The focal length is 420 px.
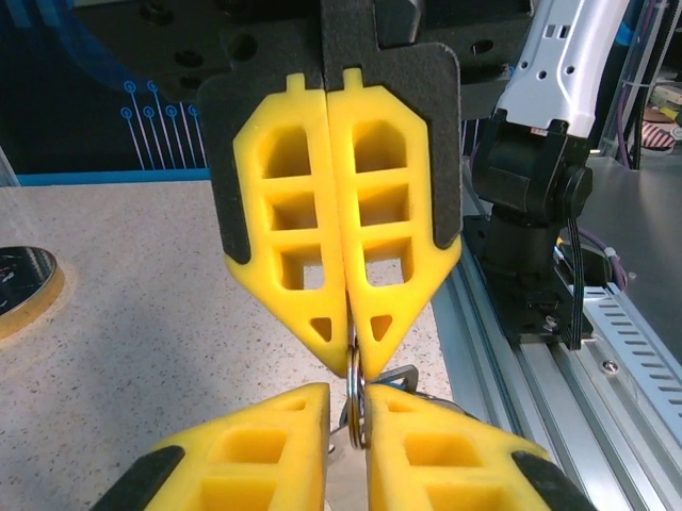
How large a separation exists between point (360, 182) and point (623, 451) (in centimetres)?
28.4

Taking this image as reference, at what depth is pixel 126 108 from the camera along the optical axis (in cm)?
65.2

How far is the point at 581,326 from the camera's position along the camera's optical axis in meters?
0.326

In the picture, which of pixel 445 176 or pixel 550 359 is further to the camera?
pixel 550 359

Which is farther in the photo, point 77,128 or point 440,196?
point 77,128

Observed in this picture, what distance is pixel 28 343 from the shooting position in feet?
1.190

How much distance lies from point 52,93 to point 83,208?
0.217 m

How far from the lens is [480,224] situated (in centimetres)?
48.2

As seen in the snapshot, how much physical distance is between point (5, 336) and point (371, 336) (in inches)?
16.49

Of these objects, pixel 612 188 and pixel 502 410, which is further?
pixel 612 188

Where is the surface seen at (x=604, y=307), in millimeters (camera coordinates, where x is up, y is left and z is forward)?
(-47, -236, 368)

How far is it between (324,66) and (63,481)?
30.7 centimetres

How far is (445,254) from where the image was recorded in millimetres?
86

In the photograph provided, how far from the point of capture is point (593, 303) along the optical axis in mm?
371

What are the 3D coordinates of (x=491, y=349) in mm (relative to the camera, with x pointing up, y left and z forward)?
(-78, -123, 338)

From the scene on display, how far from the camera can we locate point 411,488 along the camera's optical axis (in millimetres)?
56

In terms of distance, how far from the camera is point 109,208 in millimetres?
576
